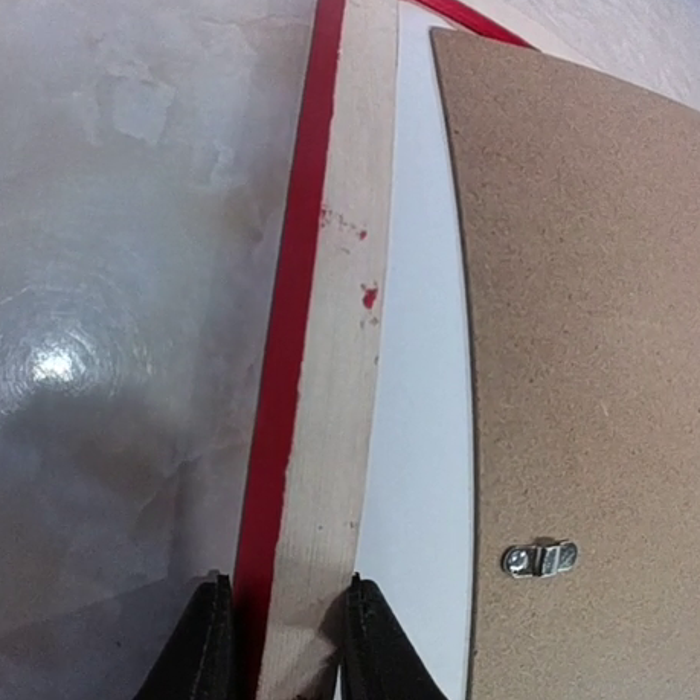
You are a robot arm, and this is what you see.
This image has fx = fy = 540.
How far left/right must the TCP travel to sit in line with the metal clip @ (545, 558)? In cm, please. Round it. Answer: 6 to the right
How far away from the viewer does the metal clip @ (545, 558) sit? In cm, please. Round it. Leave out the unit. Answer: 11
